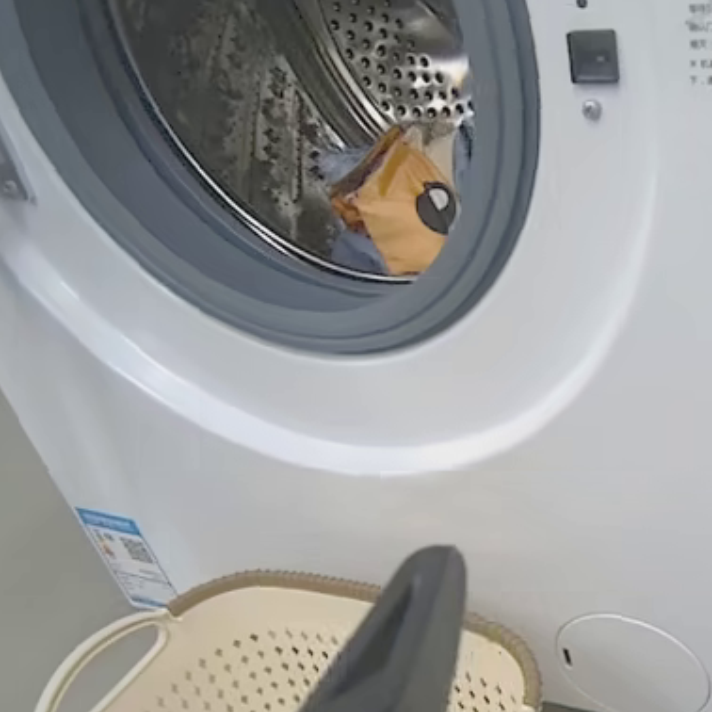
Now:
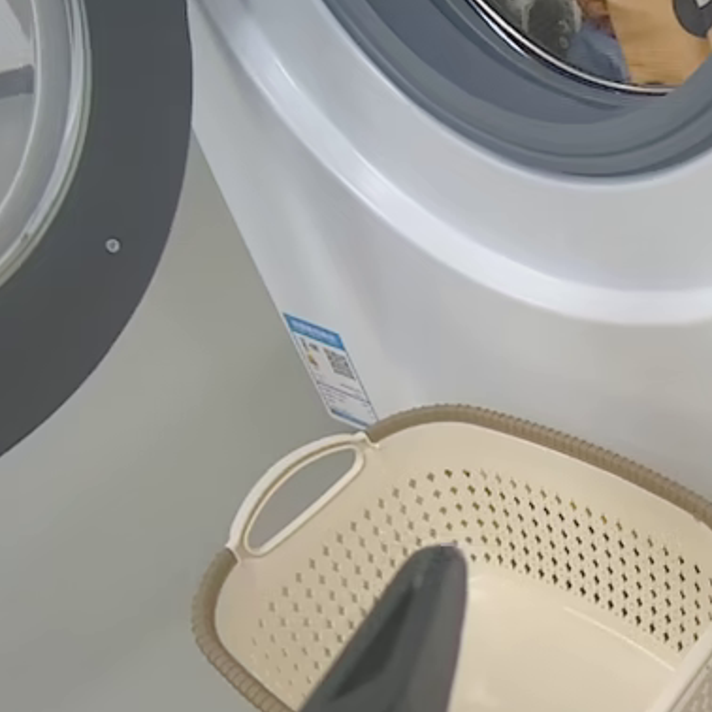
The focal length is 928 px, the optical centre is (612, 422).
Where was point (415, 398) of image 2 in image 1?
[211, 571]
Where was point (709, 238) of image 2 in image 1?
[464, 395]
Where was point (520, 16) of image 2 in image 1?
[288, 223]
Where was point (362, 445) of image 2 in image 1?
[164, 620]
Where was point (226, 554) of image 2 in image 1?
out of view
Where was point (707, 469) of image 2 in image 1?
[493, 601]
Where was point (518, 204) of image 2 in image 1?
[296, 383]
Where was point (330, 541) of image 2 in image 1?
out of view
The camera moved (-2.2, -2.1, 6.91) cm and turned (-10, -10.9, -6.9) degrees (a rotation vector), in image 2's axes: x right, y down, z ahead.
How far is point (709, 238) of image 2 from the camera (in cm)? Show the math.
Match in image 1: (464, 395)
Lens distortion: small
Without the rotation = (464, 395) rotated by (10, 10.9, 6.9) degrees = (655, 224)
Shift in x = 655 − 709 = -54 px
Pixels from centre = 655 − 612 = 43 px
Depth = (focal length × move right − pixels from centre × move ahead) ÷ shift = (928 × (-2.2) − 43 × 6.91) ÷ (-54) = (-2041.6 − 297.13) ÷ (-54) = -2338.73 ÷ (-54) = 43.3 cm
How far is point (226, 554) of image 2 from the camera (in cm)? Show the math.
Match in image 1: out of view, so can't triangulate
Depth by eye ≈ 51.7 cm
